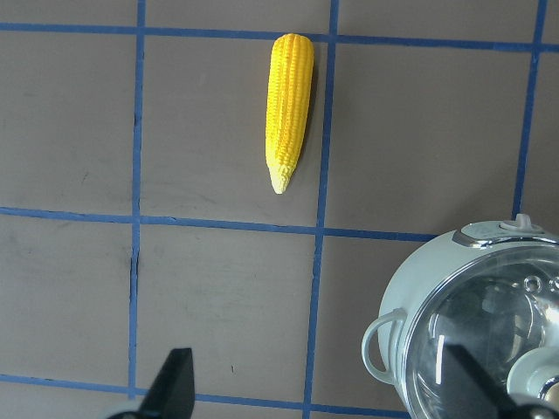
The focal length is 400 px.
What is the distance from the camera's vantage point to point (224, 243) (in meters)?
0.527

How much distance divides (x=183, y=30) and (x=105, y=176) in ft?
0.694

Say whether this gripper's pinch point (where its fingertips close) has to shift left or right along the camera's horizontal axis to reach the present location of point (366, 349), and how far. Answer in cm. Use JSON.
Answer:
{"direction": "right", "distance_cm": 7.1}

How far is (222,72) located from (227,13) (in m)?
0.070

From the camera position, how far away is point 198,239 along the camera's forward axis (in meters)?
0.528

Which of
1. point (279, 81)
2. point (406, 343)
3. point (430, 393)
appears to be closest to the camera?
point (406, 343)

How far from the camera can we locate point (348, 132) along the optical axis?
0.504 meters

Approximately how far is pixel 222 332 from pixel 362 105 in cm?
34.5

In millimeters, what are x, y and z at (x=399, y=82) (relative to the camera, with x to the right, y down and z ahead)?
(142, -155, 494)

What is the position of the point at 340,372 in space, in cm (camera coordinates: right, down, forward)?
(7.5, 21.7, 53.5)

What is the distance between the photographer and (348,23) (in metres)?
0.490

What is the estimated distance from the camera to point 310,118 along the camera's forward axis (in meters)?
0.506

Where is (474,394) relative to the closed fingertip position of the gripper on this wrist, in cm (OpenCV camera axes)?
(4.5, -0.4, -4.2)

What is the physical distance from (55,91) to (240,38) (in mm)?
249

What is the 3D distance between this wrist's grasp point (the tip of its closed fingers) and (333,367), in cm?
40.8

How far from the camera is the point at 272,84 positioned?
47.0 cm

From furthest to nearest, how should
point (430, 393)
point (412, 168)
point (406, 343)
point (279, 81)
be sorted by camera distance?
point (412, 168), point (279, 81), point (430, 393), point (406, 343)

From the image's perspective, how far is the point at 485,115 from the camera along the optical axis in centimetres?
49.2

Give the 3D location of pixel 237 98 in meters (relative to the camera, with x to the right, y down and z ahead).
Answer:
(-0.058, -0.139, 0.508)

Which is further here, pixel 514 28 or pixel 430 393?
pixel 514 28

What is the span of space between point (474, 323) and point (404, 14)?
0.375m

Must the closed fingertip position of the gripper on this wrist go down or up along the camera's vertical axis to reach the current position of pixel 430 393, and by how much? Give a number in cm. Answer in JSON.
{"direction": "down", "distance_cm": 13.3}

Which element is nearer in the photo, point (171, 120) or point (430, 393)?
point (430, 393)

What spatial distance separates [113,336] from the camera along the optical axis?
549 mm

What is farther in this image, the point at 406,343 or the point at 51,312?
the point at 51,312

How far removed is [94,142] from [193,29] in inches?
7.58

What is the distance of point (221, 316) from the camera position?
1.761ft
